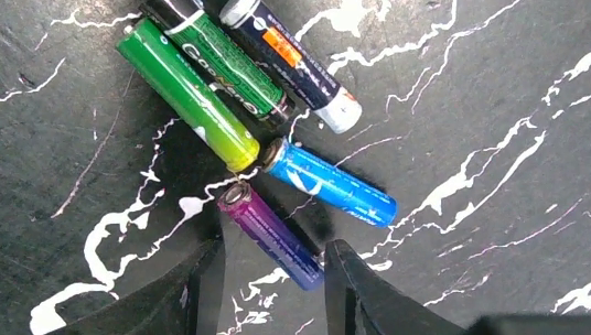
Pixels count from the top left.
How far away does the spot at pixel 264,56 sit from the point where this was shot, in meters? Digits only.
0.114
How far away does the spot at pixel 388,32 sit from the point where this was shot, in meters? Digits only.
0.123
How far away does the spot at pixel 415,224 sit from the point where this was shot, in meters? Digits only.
0.157
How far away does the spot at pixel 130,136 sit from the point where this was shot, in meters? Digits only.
0.127
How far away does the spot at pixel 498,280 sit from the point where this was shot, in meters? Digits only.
0.177
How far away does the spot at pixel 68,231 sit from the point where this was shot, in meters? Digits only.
0.140
